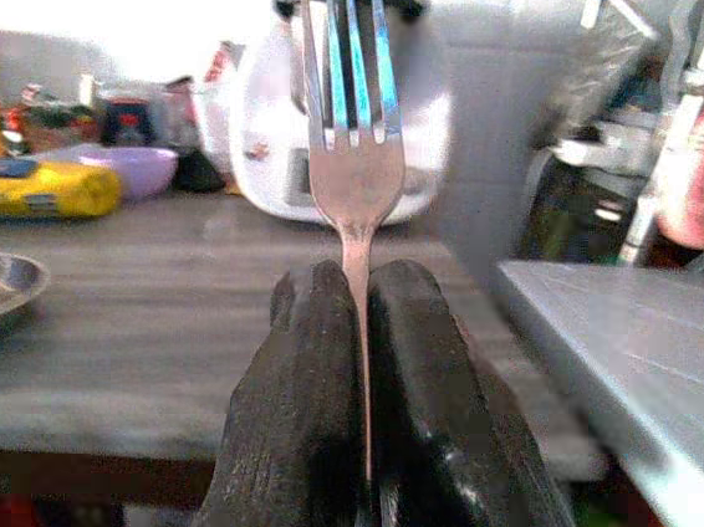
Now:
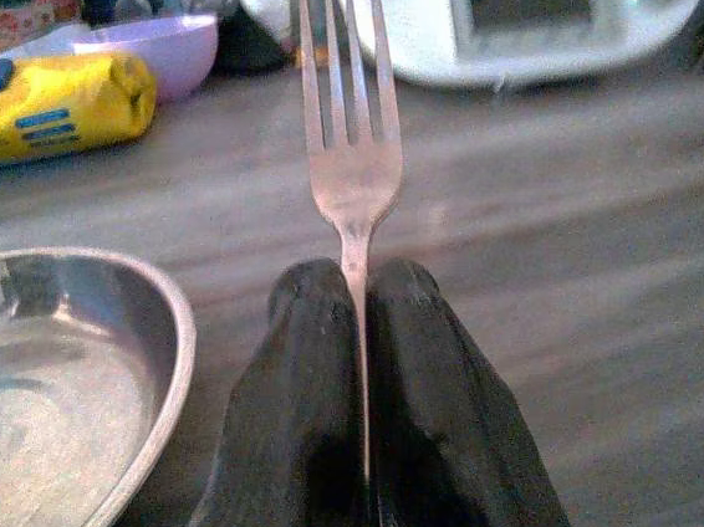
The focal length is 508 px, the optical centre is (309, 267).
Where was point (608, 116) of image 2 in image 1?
hidden
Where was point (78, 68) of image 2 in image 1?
[69, 174]
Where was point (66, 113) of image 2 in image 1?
[53, 197]
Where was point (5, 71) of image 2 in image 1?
[31, 167]
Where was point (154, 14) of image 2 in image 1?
[146, 144]
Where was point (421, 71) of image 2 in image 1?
[270, 208]
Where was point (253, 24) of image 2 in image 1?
[205, 160]
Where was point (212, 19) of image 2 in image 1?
[175, 154]
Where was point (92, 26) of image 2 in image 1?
[104, 146]
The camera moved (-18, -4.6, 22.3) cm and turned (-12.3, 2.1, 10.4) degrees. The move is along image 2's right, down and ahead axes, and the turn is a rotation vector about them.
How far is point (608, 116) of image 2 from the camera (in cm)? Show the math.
In image 1: hidden, so can't triangulate
Estimated depth ≈ 33.2 cm
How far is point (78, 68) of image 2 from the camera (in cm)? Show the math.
In image 1: (69, 174)
Lens distortion: small
Without the rotation = (69, 174) rotated by (12.3, -2.1, -10.4) degrees = (7, 104)
Parallax in x = 7 − 78 = -71 px
Pixels from centre = 7 − 309 = -302 px
Depth = (focal length × move right − pixels from centre × move ahead) ÷ parallax = (508 × (-18) − (-302) × 22.3) ÷ (-71) = (-9144 − (-6734.6)) ÷ (-71) = -2409.4 ÷ (-71) = 33.9 cm
